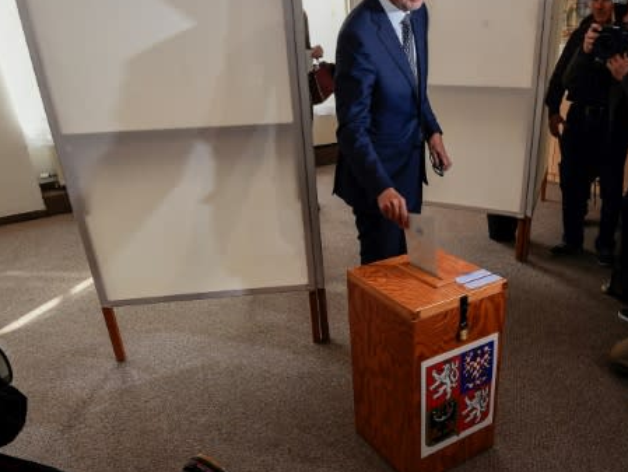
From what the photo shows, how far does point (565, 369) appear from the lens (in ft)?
7.12

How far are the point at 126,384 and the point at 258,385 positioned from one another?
551 millimetres

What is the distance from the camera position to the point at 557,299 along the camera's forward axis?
2.73 metres

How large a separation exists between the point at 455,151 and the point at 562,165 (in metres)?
0.64

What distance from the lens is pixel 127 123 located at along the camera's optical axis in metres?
2.05

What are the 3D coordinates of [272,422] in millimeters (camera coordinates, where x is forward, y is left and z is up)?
(2029, 150, -686)

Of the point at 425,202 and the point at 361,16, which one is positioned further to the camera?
the point at 425,202

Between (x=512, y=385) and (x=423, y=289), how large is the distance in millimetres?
854

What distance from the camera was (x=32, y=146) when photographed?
449cm

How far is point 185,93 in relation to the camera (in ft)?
6.67

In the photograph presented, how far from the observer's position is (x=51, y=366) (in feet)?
8.33

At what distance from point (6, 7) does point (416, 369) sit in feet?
12.9

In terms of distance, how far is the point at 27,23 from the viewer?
1.93 metres

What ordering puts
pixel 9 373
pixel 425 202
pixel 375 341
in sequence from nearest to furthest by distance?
pixel 9 373
pixel 375 341
pixel 425 202

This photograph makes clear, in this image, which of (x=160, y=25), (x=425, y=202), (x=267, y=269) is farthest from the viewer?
(x=425, y=202)

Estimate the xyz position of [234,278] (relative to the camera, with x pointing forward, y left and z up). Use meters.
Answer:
(2.32, 0.32, -0.18)

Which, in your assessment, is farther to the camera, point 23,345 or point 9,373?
point 23,345

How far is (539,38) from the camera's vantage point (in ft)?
8.89

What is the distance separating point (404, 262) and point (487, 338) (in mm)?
347

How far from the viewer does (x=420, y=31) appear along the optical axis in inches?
82.5

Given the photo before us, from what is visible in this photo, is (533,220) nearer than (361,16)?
No

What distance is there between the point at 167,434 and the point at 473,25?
2.38m

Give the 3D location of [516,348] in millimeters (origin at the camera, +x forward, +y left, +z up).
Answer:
(2342, -899, -495)
